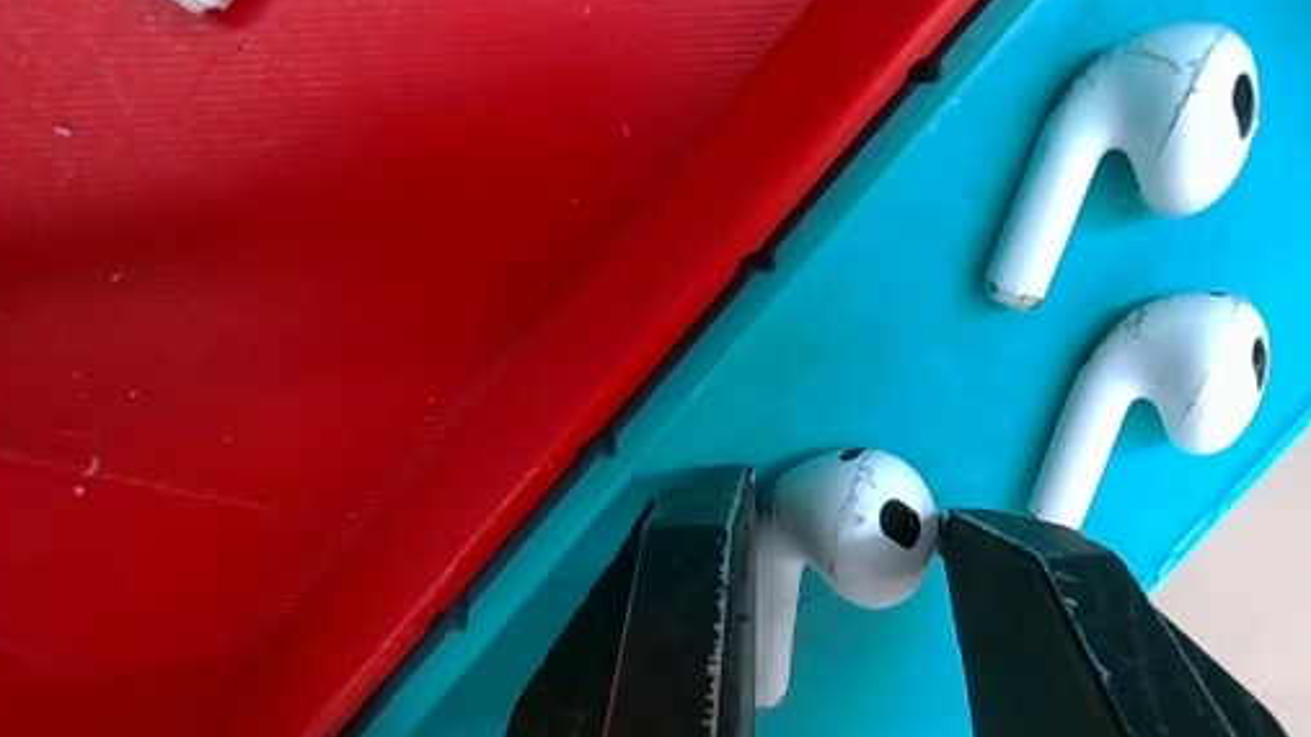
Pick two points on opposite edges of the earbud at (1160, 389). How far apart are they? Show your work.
Physical size ~ 2.3 cm
Edge pixels: (1051, 448), (1265, 333)
Size in pixels = sqrt((1265 - 1051)**2 + (448 - 333)**2) = 243 px
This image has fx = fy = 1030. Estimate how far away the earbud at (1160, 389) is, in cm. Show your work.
Distance = focal length * physical size / size in pixels = 1030 * 2.3 / 243 = 9.7 cm
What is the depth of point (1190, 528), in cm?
11.9
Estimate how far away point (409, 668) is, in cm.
7.1
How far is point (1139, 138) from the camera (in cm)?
9.2
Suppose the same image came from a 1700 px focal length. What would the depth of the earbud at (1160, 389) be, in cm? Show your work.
Distance = focal length * physical size / size in pixels = 1700 * 2.3 / 243 = 16.1 cm
